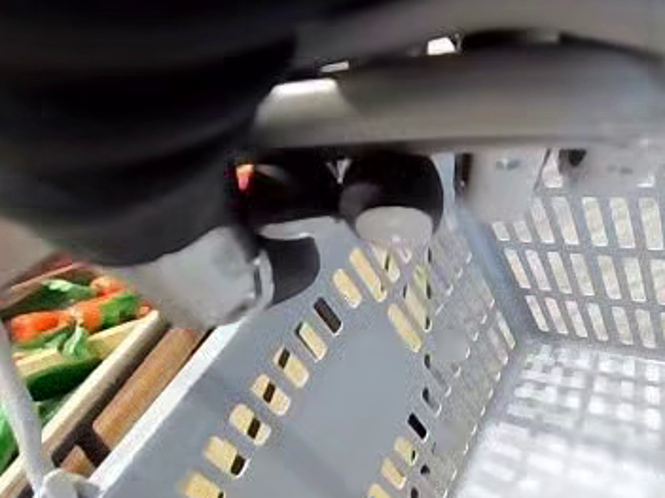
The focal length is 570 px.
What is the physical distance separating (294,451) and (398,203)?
6.40 inches

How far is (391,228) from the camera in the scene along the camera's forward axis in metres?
0.10

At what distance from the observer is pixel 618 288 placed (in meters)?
0.31

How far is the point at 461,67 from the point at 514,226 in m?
0.27

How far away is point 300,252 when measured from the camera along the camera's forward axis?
0.370 feet

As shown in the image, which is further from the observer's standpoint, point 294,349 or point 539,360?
point 539,360

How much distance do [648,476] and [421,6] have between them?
0.30 meters

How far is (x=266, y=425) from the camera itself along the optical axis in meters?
0.22

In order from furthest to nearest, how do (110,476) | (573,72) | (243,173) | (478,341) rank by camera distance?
(478,341), (110,476), (243,173), (573,72)

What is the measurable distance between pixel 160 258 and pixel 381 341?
193 mm

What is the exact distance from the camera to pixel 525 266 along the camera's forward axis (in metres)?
0.34

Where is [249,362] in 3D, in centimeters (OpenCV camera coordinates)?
(-2.9, 4.0, 20.9)

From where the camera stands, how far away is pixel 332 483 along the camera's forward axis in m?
0.25

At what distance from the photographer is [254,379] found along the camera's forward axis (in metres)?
0.21

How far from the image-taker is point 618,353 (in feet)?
1.12

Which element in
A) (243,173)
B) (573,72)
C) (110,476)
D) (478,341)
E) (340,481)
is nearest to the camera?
(573,72)

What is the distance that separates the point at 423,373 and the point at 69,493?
0.575 feet

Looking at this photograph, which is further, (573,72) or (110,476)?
(110,476)

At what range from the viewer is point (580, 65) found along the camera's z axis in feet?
0.21

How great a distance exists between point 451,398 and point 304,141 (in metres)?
0.27

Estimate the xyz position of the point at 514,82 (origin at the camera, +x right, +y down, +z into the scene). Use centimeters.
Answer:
(2.2, -2.0, 6.7)

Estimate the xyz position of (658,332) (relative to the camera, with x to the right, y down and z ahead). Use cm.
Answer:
(18.7, 4.8, 31.3)
